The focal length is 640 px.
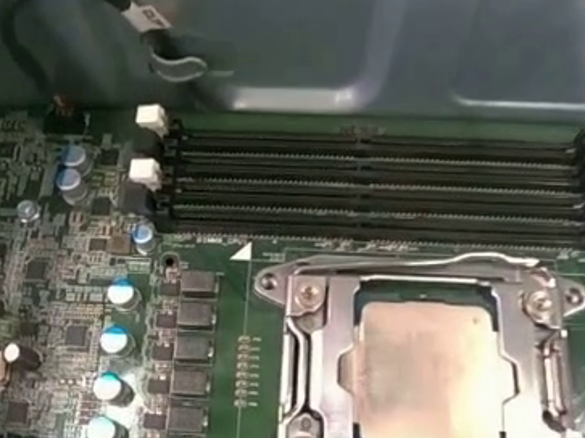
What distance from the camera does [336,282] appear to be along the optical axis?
7.68 inches

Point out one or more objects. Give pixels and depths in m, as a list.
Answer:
- silvery cpu cover (310, 350): 0.187 m

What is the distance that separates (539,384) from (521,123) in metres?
0.089

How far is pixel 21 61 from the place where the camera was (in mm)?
191

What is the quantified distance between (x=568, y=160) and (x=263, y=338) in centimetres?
11.5

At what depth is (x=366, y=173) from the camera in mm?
211

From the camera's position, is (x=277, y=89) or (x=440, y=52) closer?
(x=440, y=52)

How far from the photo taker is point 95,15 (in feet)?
0.611

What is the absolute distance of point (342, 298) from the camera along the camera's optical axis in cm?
19.2

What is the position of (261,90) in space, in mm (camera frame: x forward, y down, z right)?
(225, -44, -11)

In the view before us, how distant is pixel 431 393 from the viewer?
0.179m

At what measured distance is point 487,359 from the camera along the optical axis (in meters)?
0.184

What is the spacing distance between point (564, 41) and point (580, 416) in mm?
109

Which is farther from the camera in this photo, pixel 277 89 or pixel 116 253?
pixel 277 89

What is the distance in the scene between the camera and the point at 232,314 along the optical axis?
0.195 metres

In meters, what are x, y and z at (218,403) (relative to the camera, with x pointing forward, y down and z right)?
(0.184, 0.054, -0.022)

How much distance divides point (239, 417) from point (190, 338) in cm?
2.7
